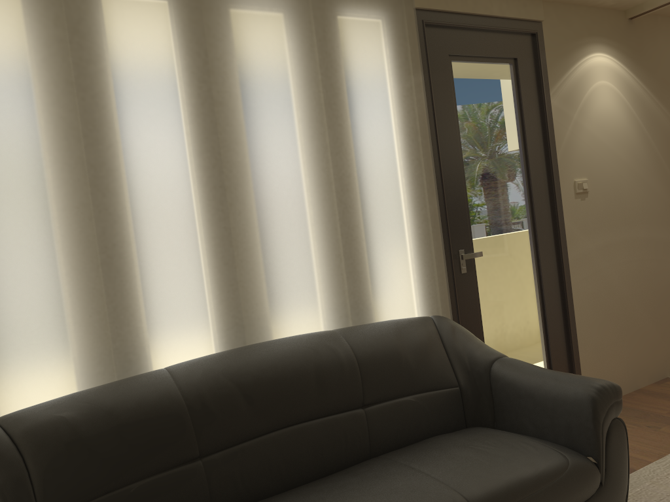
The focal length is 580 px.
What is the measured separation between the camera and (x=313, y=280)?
2.72 meters

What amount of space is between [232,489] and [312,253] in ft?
3.64

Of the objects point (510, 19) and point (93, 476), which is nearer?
point (93, 476)

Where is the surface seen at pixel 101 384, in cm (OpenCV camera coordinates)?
(-90, 52, 224)

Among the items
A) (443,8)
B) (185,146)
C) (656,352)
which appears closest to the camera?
(185,146)

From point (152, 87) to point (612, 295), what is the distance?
3.15 m

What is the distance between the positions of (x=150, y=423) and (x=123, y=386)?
180mm

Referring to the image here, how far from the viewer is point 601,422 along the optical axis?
214 centimetres

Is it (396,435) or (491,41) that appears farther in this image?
(491,41)

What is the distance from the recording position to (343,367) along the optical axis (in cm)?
232

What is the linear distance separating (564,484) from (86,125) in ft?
7.19

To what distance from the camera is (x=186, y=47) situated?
2.45 m

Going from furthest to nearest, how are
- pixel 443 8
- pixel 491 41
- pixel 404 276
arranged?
pixel 491 41 → pixel 443 8 → pixel 404 276

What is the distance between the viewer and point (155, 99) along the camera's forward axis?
2380mm

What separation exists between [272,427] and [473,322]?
154cm

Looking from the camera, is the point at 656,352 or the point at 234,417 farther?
the point at 656,352

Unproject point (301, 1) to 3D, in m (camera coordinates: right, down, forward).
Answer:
(-0.16, -1.18, 2.74)

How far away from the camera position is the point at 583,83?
379 cm

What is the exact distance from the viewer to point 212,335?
8.11 feet

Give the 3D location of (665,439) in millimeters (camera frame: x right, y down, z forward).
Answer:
(1781, 1017, 3125)

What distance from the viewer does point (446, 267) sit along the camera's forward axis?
3.15 meters

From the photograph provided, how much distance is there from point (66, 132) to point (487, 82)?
234cm

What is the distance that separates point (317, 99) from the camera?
2761 millimetres
